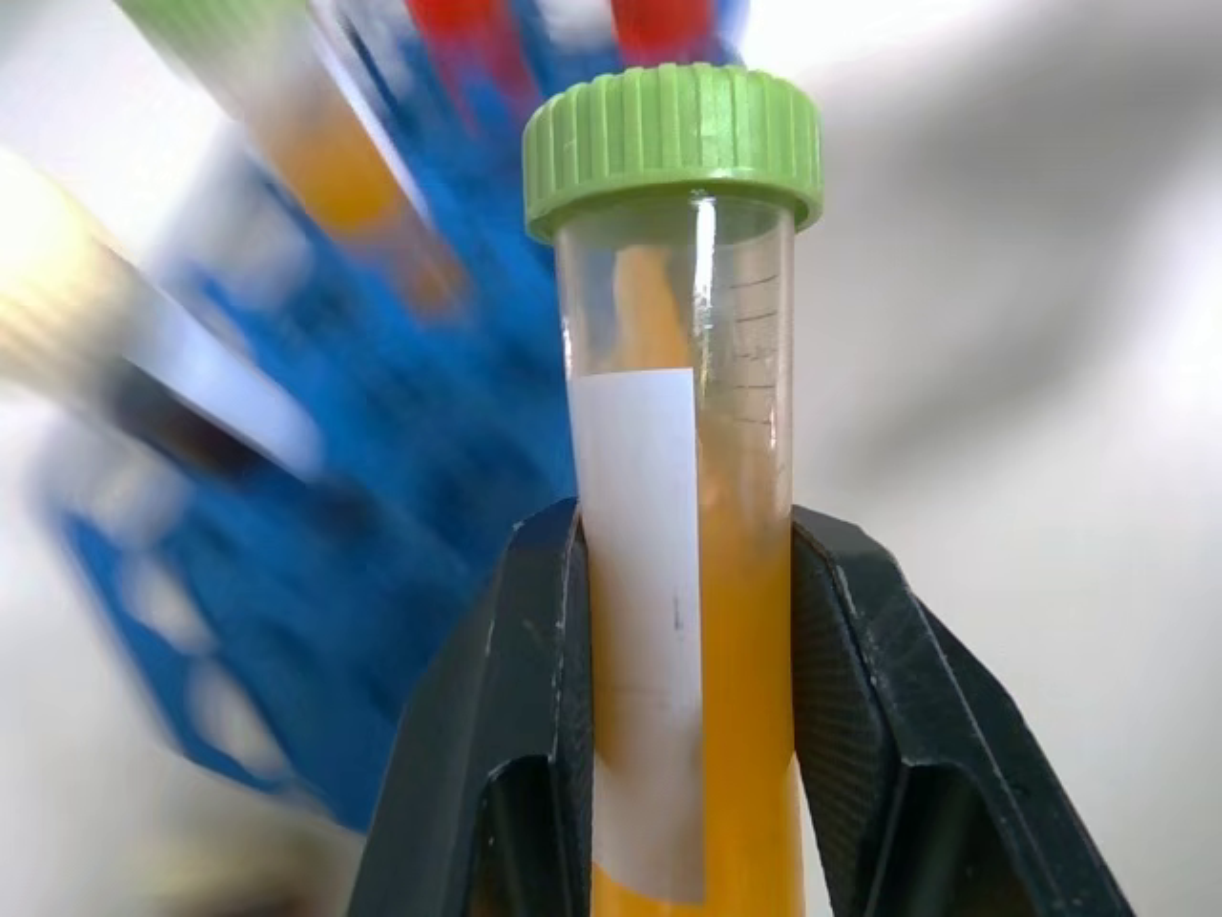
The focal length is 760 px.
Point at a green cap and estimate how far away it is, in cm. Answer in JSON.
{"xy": [694, 125], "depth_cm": 7.3}
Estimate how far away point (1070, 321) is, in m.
0.194
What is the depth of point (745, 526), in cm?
7.9
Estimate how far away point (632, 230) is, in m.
0.077
